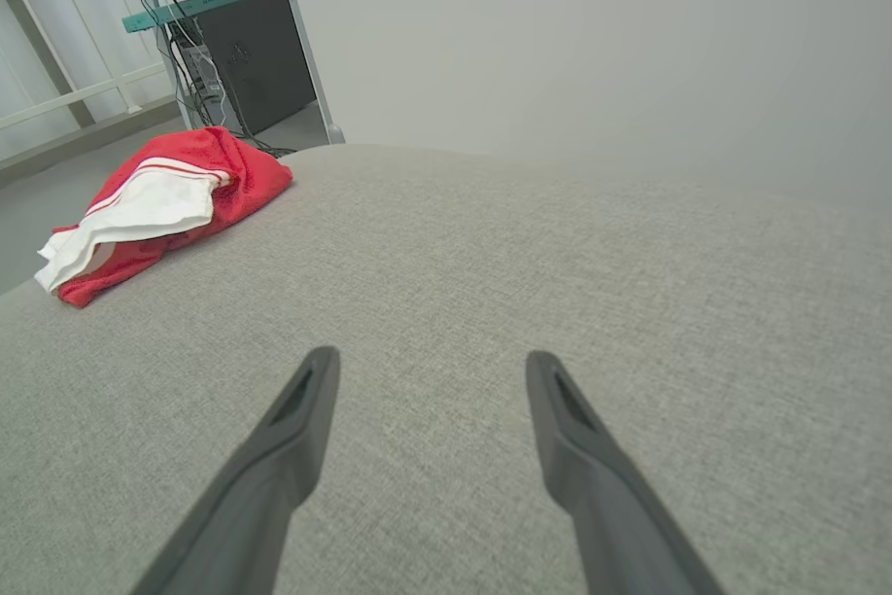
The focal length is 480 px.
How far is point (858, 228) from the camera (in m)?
0.24
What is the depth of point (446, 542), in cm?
14.2
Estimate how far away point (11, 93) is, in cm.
214.1
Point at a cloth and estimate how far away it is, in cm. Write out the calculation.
Position in the image: (196, 180)
Endpoints: (49, 261), (254, 147)
Apparent span = √((254 − 49)² + (261 − 147)²) = 235 px
Physical span ≈ 17.4 cm
Distance = focal length × physical span ÷ apparent span = 480 × 17.4 ÷ 235 = 35.5 cm
